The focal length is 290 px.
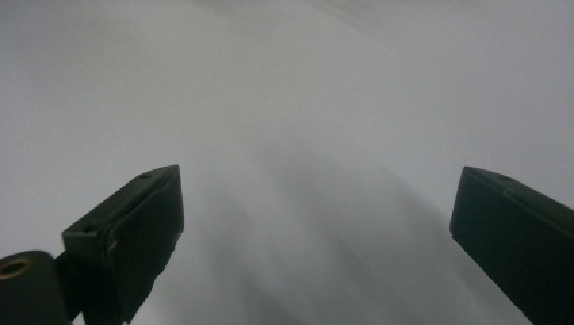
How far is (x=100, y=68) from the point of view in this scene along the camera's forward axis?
7.79 inches

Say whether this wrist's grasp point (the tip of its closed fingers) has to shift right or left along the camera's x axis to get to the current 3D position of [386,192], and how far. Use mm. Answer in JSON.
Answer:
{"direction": "right", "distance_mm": 42}

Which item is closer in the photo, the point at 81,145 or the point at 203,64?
the point at 81,145

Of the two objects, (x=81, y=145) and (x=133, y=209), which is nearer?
(x=133, y=209)

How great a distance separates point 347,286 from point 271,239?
39mm

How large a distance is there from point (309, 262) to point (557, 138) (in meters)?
0.159

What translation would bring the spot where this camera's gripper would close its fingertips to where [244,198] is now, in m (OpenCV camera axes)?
(-0.030, 0.009, 0.035)

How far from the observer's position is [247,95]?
7.24 inches

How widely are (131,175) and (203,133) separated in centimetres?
4.4

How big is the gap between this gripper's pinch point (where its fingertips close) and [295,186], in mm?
38

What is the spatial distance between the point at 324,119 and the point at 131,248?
0.129 meters

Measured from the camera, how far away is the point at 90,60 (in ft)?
0.664

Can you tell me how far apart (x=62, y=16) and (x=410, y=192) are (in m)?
0.284

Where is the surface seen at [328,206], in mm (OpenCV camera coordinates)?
(21, 21, 145)

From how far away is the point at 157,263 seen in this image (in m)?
0.078

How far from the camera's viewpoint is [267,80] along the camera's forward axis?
0.627ft

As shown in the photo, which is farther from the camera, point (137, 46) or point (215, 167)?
point (137, 46)

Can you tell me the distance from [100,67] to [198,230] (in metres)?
0.143

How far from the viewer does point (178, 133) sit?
16.9 cm

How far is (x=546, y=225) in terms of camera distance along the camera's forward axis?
6.2 centimetres

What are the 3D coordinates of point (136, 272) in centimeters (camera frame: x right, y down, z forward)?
(-3.5, 2.6, 6.8)

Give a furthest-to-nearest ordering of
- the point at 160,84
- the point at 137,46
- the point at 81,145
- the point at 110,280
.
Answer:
the point at 137,46
the point at 160,84
the point at 81,145
the point at 110,280

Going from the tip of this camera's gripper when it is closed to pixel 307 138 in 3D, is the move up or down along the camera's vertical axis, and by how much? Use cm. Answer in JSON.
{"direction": "up", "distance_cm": 2.2}

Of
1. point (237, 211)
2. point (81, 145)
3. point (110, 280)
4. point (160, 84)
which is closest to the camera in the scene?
point (110, 280)

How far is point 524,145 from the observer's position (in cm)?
16.3

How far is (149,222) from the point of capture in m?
0.074

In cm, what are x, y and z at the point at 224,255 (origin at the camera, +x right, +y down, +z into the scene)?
(-2.8, 4.1, 13.2)
